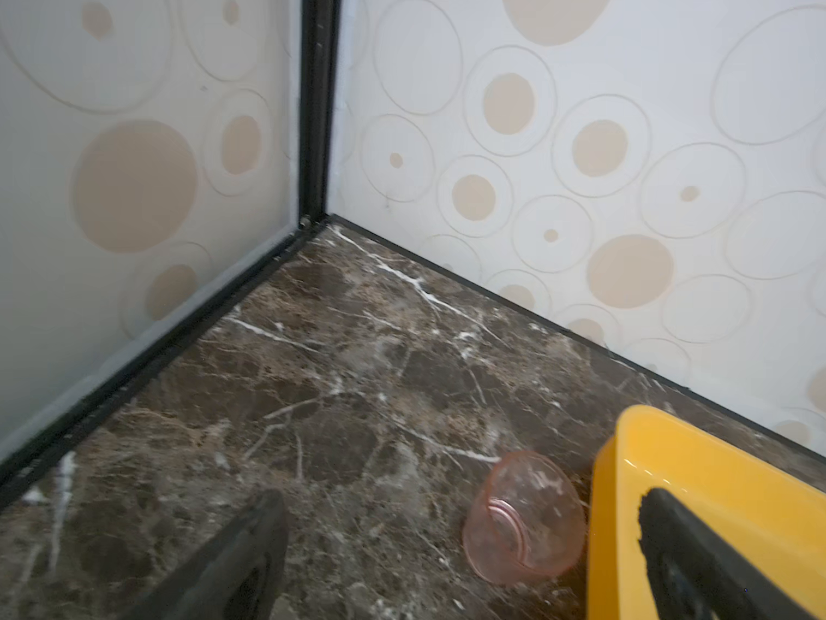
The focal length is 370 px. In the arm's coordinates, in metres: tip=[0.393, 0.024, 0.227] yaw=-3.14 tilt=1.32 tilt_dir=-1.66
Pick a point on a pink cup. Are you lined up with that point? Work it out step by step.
Pink cup: at (525, 520)
Spot straight below the gripper: below the image
Gap right in the image ≈ 0.131 m
Gap up in the image ≈ 0.081 m
Image right, in the arm's axes = (cos(yaw), sin(yaw)) = (cos(-3.14), sin(-3.14)) = (-1.000, -0.002)
Image up, in the arm's axes = (-sin(yaw), cos(yaw)) = (0.002, -1.000)
Move = gap right * image right + gap up * image up = 0.131 * (-1.000, -0.002) + 0.081 * (0.002, -1.000) = (-0.131, -0.081) m
New position = tip + move = (0.393, 0.024) + (-0.131, -0.081) = (0.262, -0.057) m
Distance to move = sqrt((-0.131)^2 + (-0.081)^2) = 0.154 m
Lined up (within 0.02 m)? 0.154 >= 0.02, so no
